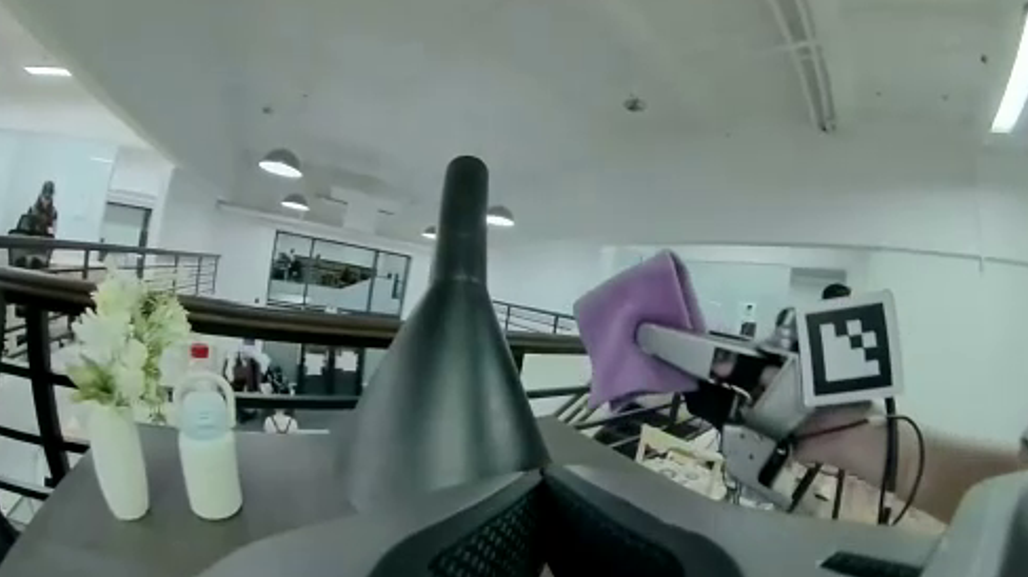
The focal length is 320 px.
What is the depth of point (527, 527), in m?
0.090
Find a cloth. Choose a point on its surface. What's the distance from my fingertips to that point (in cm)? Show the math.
Where the fingertips would meet: pixel (566, 452), depth ≈ 11.0 cm
Cloth: pixel (656, 291), depth ≈ 26.5 cm
Forward = object depth − fingertip depth = 26.5 − 11.0 = 15.5 cm
Right of the fingertips ≈ 8.8 cm
Down from the fingertips ≈ -6.7 cm
Total distance = √(forward² + right² + down²) = √(15.5² + 8.8² + (-6.7)²) = 19.0 cm
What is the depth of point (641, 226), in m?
3.869
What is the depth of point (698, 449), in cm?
109.4
